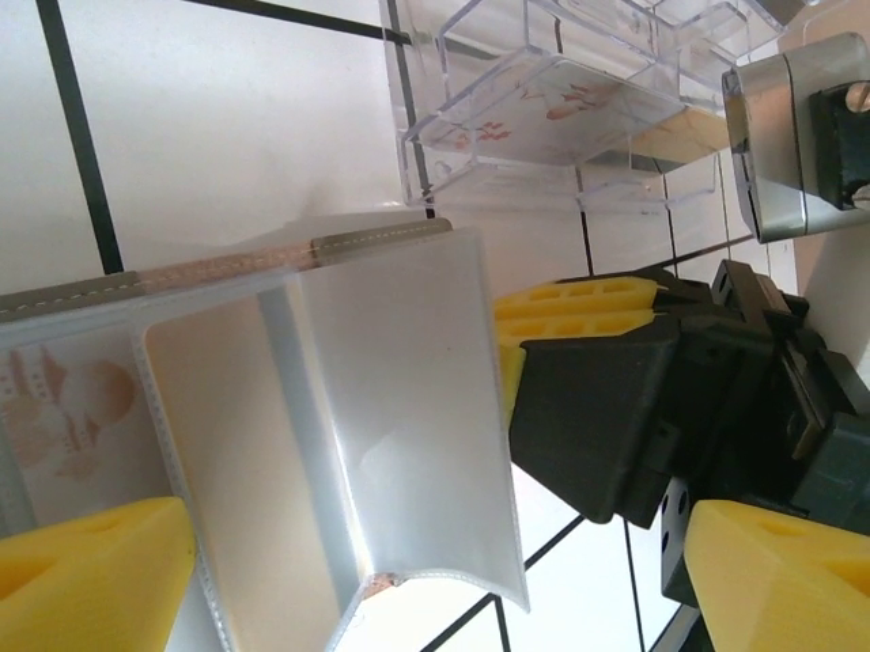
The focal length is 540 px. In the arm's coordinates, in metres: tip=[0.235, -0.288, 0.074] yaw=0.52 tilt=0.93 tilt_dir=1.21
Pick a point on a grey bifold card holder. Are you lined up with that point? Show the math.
Grey bifold card holder: pixel (303, 387)
Spot straight below the gripper: (281, 479)
Error right in the image ≈ 0.007 m
Error up in the image ≈ 0.022 m
Image right, in the arm's axes = (cos(yaw), sin(yaw)) = (cos(0.52), sin(0.52)) = (0.868, 0.497)
Image up, in the arm's axes = (-sin(yaw), cos(yaw)) = (-0.497, 0.868)
Move = error right * image right + error up * image up = 0.007 * (0.868, 0.497) + 0.022 * (-0.497, 0.868) = (-0.005, 0.023) m
New position = tip + move = (0.235, -0.288) + (-0.005, 0.023) = (0.230, -0.265) m
Distance to move = sqrt((-0.005)^2 + 0.023^2) = 0.024 m
Lined up (within 0.02 m)? 0.024 >= 0.02, so no
